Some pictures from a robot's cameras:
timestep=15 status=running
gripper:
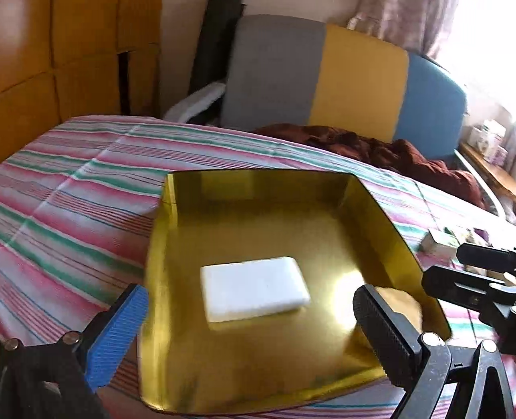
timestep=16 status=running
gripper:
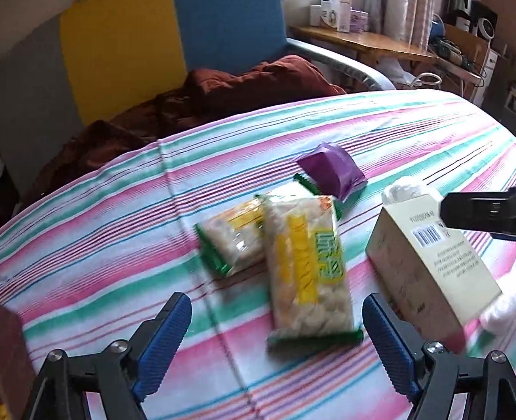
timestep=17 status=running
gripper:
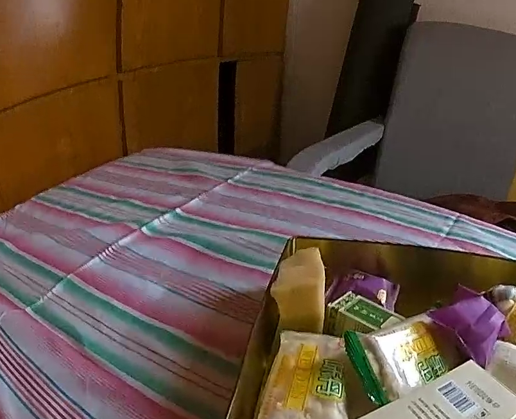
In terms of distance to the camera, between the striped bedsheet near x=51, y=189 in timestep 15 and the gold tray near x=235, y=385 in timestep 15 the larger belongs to the striped bedsheet.
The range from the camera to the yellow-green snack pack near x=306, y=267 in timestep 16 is 15 cm.
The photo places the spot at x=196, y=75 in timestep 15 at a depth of 103 cm.
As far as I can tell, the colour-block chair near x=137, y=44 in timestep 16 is 57 cm from the camera.
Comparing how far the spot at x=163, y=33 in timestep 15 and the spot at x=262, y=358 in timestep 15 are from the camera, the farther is the spot at x=163, y=33 in timestep 15.
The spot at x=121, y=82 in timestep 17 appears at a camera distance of 89 cm.
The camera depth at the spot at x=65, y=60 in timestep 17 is 74 cm.
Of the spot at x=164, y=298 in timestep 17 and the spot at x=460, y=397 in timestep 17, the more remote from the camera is the spot at x=164, y=298 in timestep 17.
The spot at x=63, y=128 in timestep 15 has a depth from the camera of 50 cm.
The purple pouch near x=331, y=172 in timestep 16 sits 22 cm from the camera.
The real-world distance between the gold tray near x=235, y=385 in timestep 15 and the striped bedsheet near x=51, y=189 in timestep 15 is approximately 42 cm.
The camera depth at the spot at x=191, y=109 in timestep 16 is 55 cm.
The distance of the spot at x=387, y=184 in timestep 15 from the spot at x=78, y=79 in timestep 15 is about 106 cm.
